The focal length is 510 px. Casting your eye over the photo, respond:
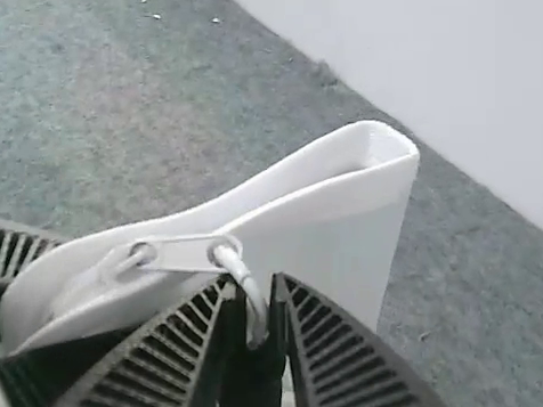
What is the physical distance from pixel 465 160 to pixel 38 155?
367mm

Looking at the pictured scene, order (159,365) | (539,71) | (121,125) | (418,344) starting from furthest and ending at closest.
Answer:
(121,125), (539,71), (418,344), (159,365)

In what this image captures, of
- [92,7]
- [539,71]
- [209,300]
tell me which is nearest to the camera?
[209,300]

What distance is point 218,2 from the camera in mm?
608

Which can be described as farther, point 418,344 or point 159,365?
point 418,344

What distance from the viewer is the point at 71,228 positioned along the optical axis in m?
0.366

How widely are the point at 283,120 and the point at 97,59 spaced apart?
18.8 cm

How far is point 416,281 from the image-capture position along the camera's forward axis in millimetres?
381

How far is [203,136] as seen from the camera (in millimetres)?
450

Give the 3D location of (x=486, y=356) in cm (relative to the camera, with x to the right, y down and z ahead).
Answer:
(14.6, 10.4, 34.9)

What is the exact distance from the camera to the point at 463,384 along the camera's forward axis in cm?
33.2

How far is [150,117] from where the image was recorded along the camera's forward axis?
455mm

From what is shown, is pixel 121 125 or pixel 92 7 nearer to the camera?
pixel 121 125

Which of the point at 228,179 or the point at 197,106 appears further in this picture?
the point at 197,106

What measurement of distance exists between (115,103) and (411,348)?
318 mm

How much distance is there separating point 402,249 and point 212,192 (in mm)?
155

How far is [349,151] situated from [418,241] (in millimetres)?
266

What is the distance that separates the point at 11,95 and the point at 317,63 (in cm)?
29.8

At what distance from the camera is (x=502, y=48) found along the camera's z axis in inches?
16.10

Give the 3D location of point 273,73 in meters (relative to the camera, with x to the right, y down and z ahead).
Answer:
(0.002, -0.135, 0.529)

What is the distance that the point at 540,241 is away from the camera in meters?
0.429

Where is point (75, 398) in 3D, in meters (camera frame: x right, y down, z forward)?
(-0.030, 0.030, 0.083)

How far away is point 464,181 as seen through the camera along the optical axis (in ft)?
1.525
